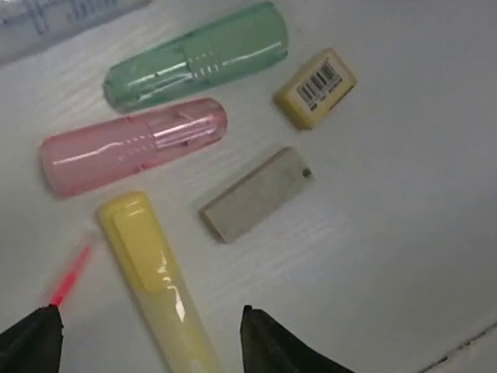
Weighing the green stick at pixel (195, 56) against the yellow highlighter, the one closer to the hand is the yellow highlighter.
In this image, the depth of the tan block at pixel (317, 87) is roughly 24.1 cm.
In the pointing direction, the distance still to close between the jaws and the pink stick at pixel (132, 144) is 10.2 cm.
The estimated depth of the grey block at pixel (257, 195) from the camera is 24.6 cm.
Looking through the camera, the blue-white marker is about 19.6 cm away.
